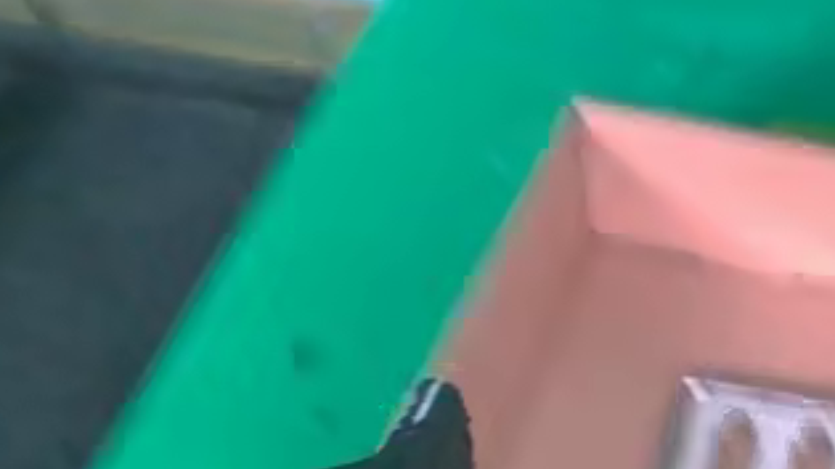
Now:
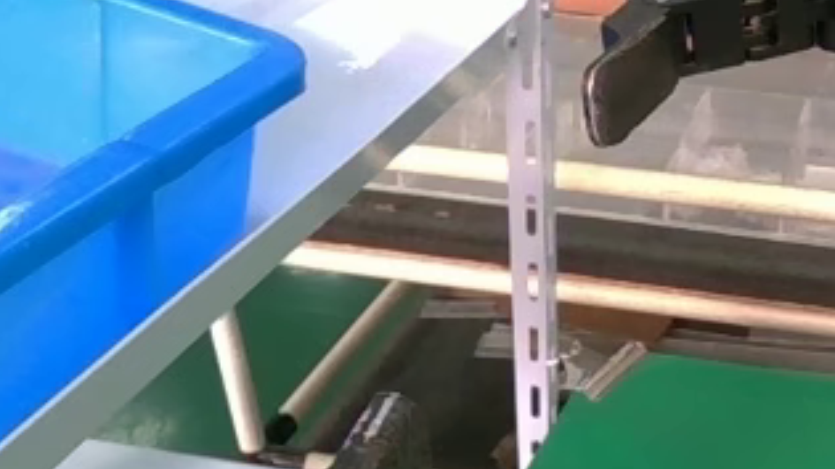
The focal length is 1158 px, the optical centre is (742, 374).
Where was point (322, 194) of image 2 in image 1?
out of view
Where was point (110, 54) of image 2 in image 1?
out of view
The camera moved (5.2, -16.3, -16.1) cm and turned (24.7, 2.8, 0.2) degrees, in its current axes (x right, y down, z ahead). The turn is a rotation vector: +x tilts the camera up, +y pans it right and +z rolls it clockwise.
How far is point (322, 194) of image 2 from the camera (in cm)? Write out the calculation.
Match in image 1: out of view, so can't triangulate
Depth by eye ≈ 43.2 cm
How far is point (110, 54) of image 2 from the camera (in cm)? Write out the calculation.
Match in image 1: out of view, so can't triangulate
Depth by eye ≈ 38.6 cm
